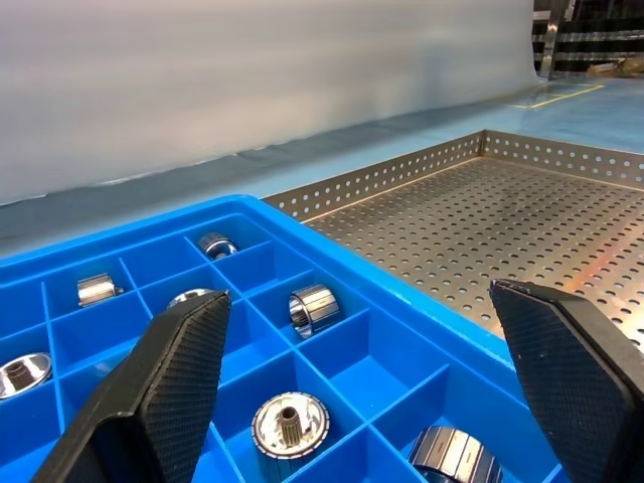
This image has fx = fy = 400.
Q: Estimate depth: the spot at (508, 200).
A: approximately 47.3 cm
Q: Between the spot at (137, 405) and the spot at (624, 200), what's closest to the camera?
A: the spot at (137, 405)
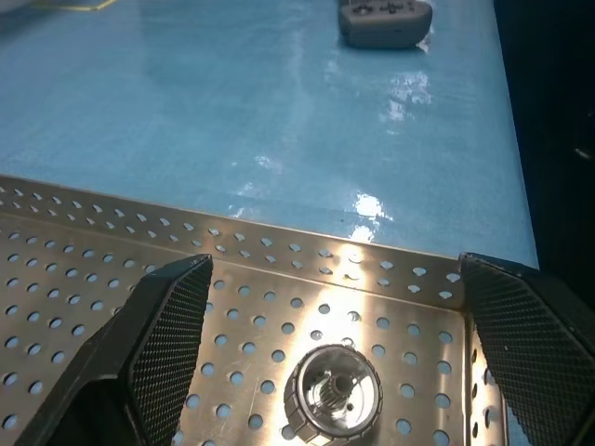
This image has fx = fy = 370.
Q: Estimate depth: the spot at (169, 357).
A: approximately 7.2 cm
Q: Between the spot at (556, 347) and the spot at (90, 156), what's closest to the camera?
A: the spot at (556, 347)
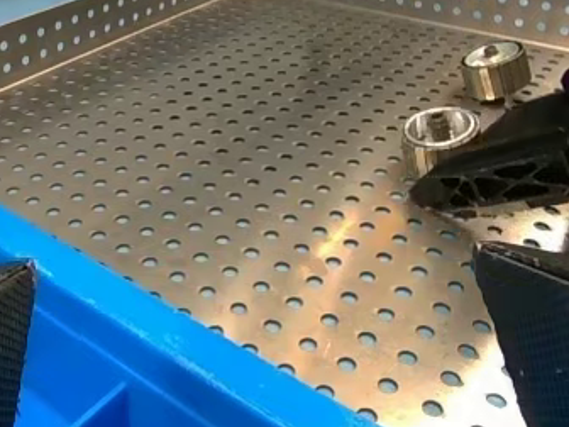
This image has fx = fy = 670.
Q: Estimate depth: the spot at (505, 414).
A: approximately 23.6 cm
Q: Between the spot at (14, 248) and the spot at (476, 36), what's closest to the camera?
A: the spot at (14, 248)
